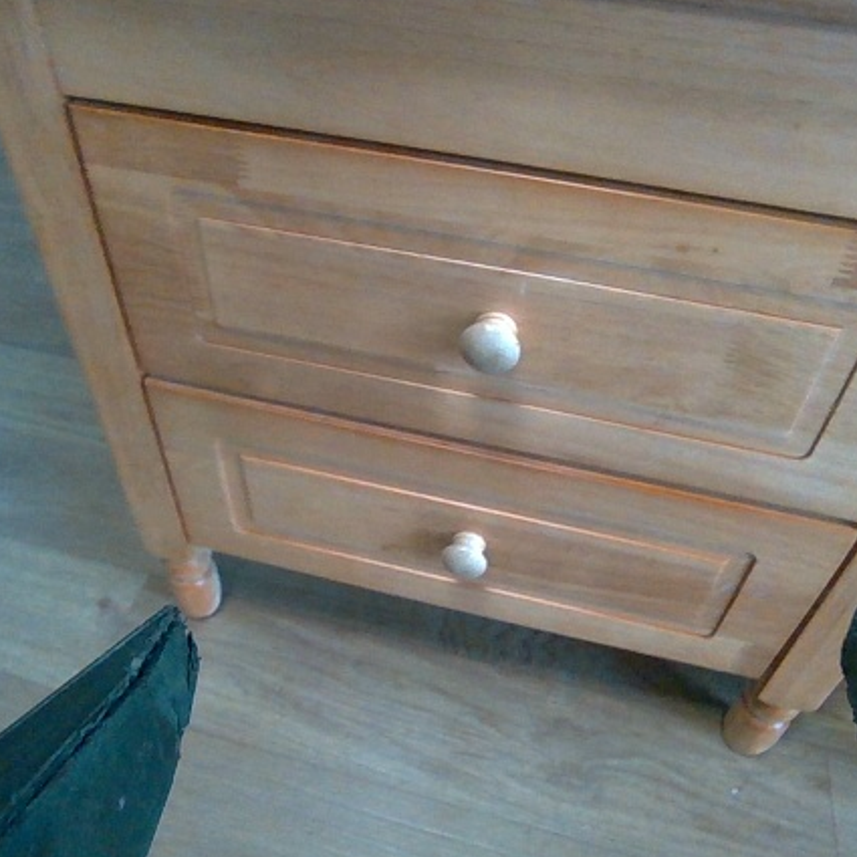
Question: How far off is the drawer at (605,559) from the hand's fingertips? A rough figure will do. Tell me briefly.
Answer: Distance is 35 cm.

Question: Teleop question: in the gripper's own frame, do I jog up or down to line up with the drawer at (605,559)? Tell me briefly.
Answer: It's down in the gripper's frame.

